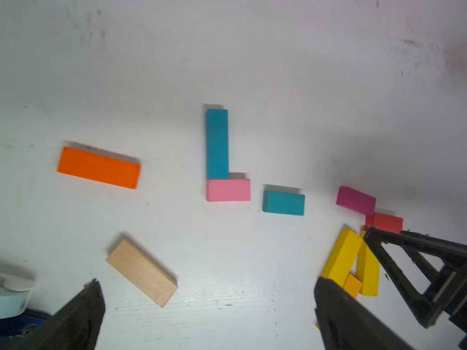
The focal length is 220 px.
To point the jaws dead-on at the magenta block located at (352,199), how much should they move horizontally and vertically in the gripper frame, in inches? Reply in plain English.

The in-plane displacement from the gripper axis to the magenta block located at (352,199) amounts to 8.6 inches to the right and 4.1 inches down.

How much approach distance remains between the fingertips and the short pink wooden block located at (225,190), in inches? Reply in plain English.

Only counting the approach direction, the short pink wooden block located at (225,190) is forward of the fingertip plane by 7.3 inches.

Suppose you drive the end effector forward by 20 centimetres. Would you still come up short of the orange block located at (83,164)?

No.

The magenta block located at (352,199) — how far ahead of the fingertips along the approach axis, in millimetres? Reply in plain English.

The forward distance from the fingertips along the approach axis to the magenta block located at (352,199) is 218 millimetres.

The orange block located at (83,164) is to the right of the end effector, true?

No.

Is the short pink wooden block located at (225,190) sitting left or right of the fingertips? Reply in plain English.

Compared with the jaws, the short pink wooden block located at (225,190) is off to the right.

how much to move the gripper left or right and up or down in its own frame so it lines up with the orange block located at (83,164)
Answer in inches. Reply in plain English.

To center the orange block located at (83,164) on the tool axis, the gripper moves 6.0 inches to the left and 1.0 inches down.

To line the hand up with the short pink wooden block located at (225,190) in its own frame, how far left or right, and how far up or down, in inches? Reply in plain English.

Aligning the claw with the short pink wooden block located at (225,190) in the tool frame takes 0.7 inches to the right and 2.7 inches down.

